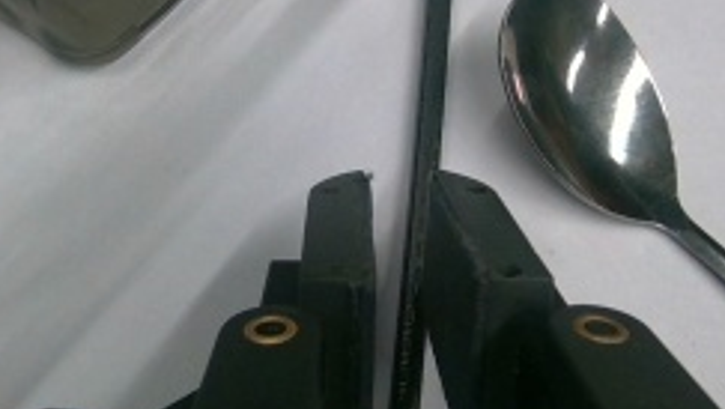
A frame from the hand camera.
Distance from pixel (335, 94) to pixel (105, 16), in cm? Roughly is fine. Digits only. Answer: 5
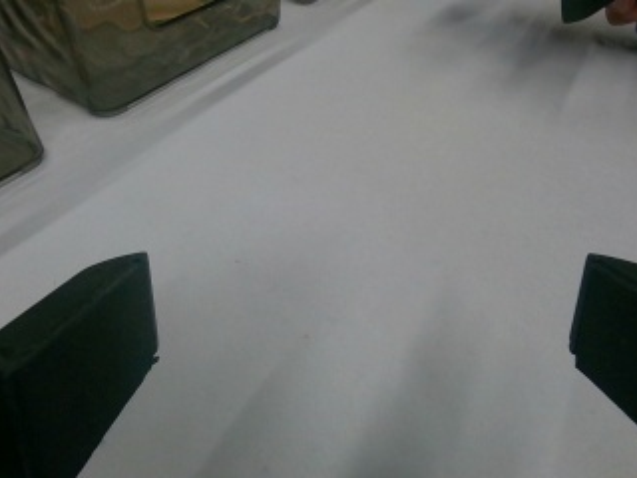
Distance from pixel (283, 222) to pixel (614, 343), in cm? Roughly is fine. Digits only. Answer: 12
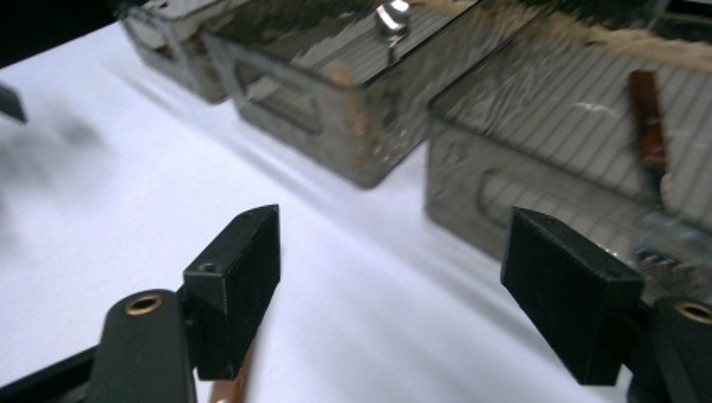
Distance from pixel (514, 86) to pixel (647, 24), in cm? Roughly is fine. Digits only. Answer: 15
